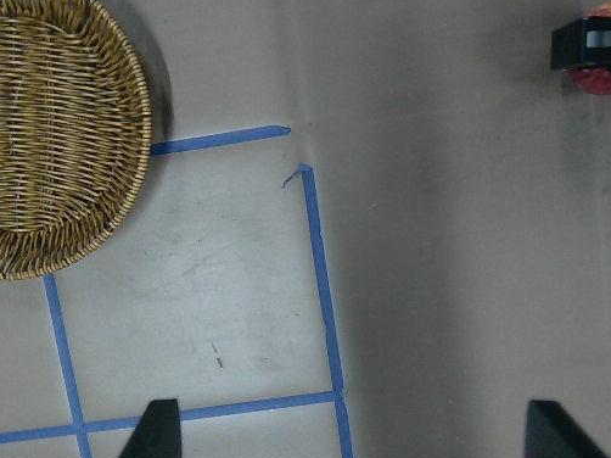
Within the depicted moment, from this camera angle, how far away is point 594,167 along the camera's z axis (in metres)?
0.47

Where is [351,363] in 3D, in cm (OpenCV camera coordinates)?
(4.0, 11.7, 49.2)

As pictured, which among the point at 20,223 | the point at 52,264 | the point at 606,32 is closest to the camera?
the point at 606,32

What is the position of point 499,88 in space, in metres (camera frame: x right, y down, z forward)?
(0.158, -0.114, 0.464)

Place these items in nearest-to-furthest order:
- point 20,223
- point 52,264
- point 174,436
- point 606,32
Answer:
1. point 174,436
2. point 606,32
3. point 52,264
4. point 20,223

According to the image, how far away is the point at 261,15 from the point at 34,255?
269mm

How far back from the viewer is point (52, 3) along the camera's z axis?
0.44m

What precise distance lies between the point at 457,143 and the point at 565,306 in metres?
0.17

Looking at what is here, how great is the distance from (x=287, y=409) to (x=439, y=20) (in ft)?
1.16

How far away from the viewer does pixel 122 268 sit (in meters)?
0.48

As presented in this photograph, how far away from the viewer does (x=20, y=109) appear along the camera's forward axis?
46.3 centimetres

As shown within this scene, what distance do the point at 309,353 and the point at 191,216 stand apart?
0.514ft

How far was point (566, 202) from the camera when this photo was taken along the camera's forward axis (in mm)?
474

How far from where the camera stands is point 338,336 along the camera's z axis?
0.49 metres

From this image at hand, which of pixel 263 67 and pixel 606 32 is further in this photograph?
pixel 263 67

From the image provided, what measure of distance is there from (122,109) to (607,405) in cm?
48.4

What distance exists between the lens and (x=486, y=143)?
46.9 cm

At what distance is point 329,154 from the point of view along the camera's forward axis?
18.55 inches

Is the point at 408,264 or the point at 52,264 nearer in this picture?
the point at 52,264

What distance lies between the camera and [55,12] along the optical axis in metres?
0.45

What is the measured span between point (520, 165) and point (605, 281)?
0.12 meters

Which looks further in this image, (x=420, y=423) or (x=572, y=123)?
(x=420, y=423)

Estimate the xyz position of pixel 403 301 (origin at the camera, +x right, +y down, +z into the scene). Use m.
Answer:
(0.084, 0.062, 0.485)
